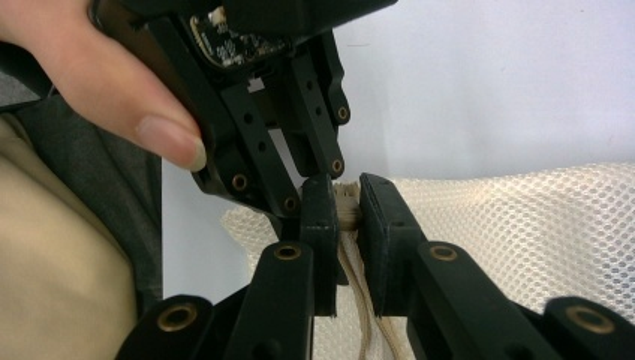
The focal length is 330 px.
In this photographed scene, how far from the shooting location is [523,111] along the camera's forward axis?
0.190 metres

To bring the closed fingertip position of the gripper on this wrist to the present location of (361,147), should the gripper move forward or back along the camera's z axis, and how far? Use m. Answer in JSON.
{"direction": "forward", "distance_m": 0.071}

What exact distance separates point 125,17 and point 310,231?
0.243 feet

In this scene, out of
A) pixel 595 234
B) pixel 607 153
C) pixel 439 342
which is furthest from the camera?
pixel 607 153

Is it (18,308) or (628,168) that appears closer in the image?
(628,168)

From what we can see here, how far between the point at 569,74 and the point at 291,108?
17.7 cm

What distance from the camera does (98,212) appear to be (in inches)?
10.08

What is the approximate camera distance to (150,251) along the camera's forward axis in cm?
25.6

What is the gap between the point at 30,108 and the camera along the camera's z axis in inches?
10.71

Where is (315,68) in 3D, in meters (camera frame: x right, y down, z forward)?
(-0.001, -0.047, 0.138)

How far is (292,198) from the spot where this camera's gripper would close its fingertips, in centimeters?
2.2

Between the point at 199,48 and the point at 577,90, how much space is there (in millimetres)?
215

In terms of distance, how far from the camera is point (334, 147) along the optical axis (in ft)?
0.464

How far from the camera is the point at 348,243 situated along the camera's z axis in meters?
0.103

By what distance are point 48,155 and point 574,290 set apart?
35.7 cm

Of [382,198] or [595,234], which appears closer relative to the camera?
[382,198]

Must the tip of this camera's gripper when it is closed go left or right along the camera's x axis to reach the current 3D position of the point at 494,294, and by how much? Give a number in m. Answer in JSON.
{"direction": "right", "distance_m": 0.023}

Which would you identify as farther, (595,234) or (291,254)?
(595,234)

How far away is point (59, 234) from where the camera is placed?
0.217 meters

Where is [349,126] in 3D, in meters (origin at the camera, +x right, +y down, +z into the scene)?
(0.019, -0.030, 0.186)

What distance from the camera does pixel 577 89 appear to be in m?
0.193

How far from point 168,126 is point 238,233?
90 mm

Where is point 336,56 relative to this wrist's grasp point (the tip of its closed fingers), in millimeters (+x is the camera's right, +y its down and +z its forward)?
(-1, -58, 24)

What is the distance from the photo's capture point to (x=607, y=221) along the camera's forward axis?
152 millimetres

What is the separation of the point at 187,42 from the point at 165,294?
13.2cm

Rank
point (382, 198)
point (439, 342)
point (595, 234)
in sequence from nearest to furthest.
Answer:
point (439, 342), point (382, 198), point (595, 234)

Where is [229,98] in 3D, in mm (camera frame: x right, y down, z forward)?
(-27, -26, 103)
